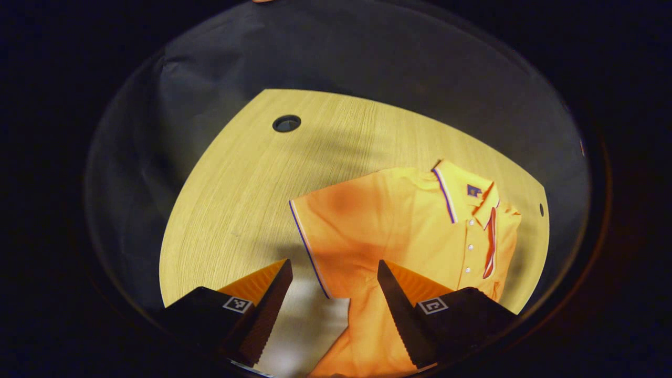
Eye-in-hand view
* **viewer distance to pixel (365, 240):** 20.0cm
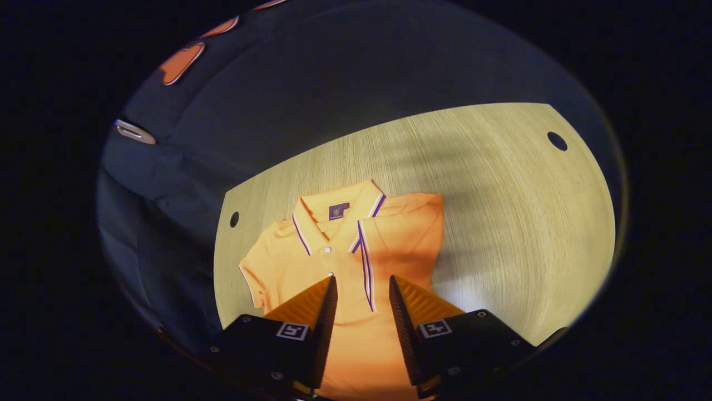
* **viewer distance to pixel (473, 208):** 20.4cm
